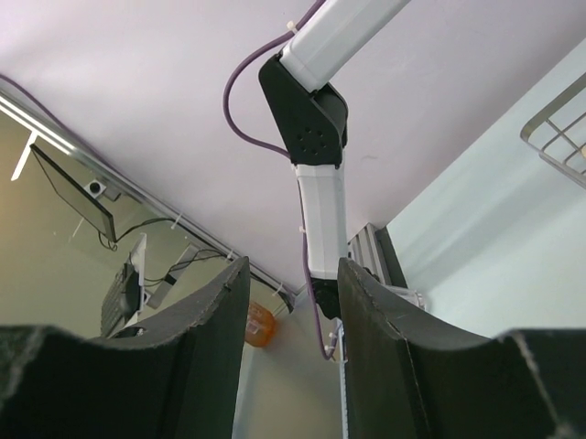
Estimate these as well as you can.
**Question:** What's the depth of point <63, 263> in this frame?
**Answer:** about 114.8 cm

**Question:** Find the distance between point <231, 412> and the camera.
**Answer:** about 10.7 cm

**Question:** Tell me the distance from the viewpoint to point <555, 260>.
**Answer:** about 40.6 cm

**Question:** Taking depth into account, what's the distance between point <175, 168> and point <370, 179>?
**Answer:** about 46.1 cm

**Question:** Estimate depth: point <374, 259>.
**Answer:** about 74.9 cm

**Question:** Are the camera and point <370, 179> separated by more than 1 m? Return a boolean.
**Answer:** false

